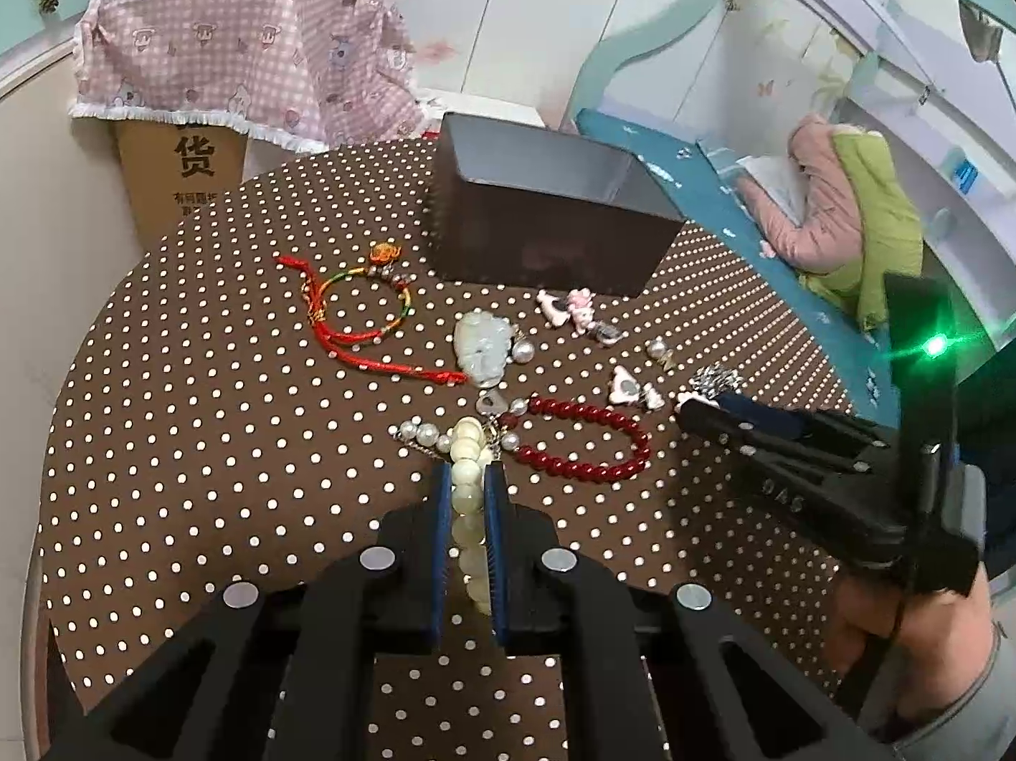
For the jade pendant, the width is 1 inch.
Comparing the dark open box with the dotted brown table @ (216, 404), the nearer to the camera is the dotted brown table.
